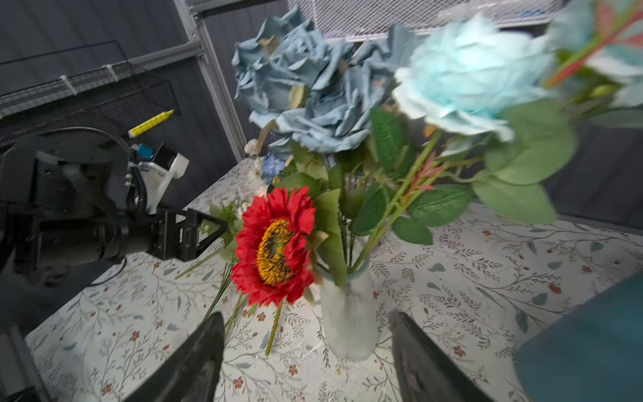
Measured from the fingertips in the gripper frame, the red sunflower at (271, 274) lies 1.3 inches left, 1.7 inches down and 2.9 inches forward.
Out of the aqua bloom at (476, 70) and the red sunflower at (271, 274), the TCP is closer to the red sunflower.
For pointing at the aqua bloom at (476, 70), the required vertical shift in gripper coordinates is up.
